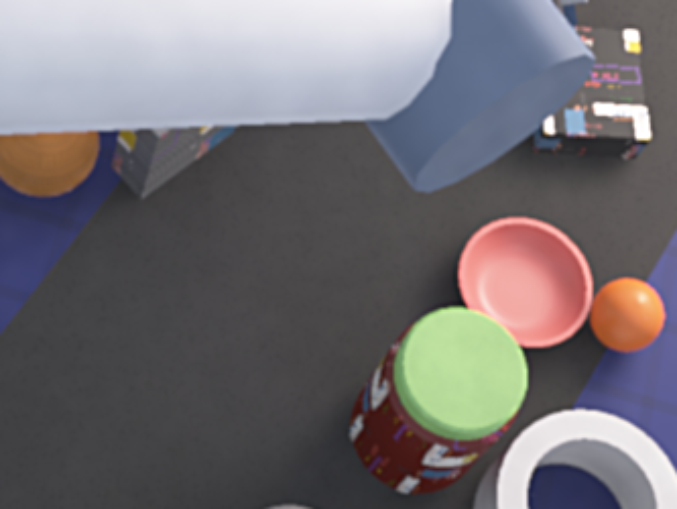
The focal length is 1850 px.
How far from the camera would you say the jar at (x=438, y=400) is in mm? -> 958 mm, roughly.
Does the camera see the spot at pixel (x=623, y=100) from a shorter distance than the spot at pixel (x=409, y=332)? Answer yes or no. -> No.
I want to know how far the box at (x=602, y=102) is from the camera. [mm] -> That's 1151 mm.
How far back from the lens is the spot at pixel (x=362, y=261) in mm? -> Approximately 1104 mm.
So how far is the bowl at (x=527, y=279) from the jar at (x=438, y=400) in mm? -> About 182 mm apart.
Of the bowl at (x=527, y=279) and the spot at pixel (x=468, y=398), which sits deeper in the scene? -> The bowl at (x=527, y=279) sits farther back.
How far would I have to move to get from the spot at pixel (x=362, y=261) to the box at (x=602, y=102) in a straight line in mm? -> That's roughly 185 mm.
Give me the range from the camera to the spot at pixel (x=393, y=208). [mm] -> The spot at pixel (x=393, y=208) sits about 1122 mm away.
